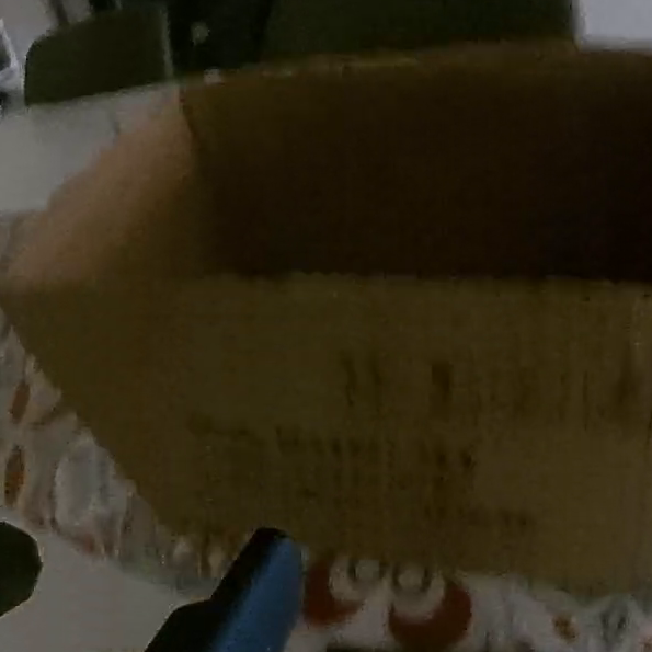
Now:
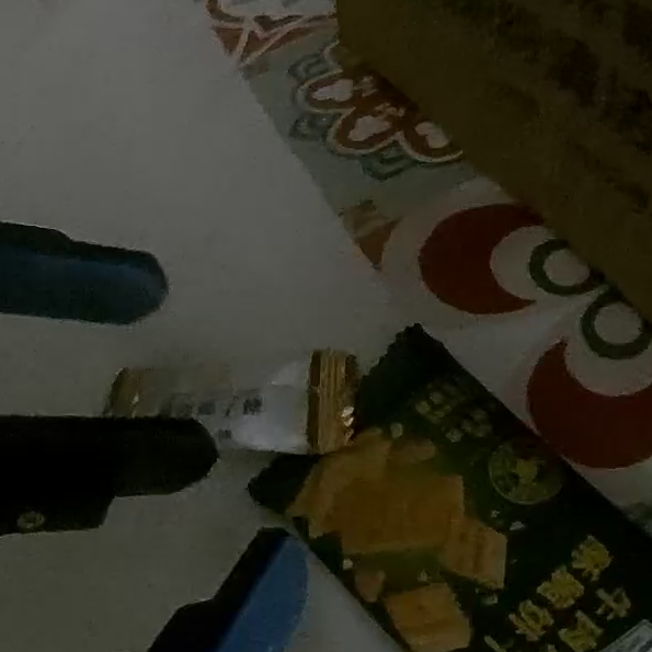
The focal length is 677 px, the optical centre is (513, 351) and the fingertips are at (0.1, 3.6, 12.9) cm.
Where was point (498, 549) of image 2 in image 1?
out of view
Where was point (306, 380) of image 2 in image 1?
out of view
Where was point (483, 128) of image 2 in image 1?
[278, 527]
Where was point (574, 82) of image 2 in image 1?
[310, 497]
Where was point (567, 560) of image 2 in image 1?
out of view
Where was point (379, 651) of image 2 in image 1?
out of view
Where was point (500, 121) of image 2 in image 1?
[286, 523]
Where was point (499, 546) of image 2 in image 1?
out of view
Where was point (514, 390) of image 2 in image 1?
[388, 642]
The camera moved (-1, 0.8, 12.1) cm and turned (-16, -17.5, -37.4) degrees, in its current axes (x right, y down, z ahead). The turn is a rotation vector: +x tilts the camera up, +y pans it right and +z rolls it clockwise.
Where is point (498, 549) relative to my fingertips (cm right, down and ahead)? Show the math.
Match in image 1: out of view, so can't triangulate
Depth by eye ≈ 11.5 cm
Right of the camera = (x − centre x) × depth / focal length = (498 − 513) × 11.5 / 677 = -0.3 cm
Down from the camera = (y − centre y) × depth / focal length = (549 − 351) × 11.5 / 677 = 3.4 cm
From the fingertips = (right, down, depth) − fingertips = (-0.3, 3.4, 11.5) − (0.1, 3.6, 12.9) = (-0.4, -0.2, -1.4) cm
Would the fingertips close on that exact spot? yes
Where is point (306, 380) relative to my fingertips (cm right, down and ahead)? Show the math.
Match in image 1: out of view, so can't triangulate
Depth by eye ≈ 13.3 cm
Right of the camera = (x − centre x) × depth / focal length = (306 − 513) × 13.3 / 677 = -4.1 cm
Down from the camera = (y − centre y) × depth / focal length = (380 − 351) × 13.3 / 677 = 0.6 cm
From the fingertips = (right, down, depth) − fingertips = (-4.1, 0.6, 13.3) − (0.1, 3.6, 12.9) = (-4.2, -3.0, 0.4) cm
Would the fingertips close on that exact spot? no
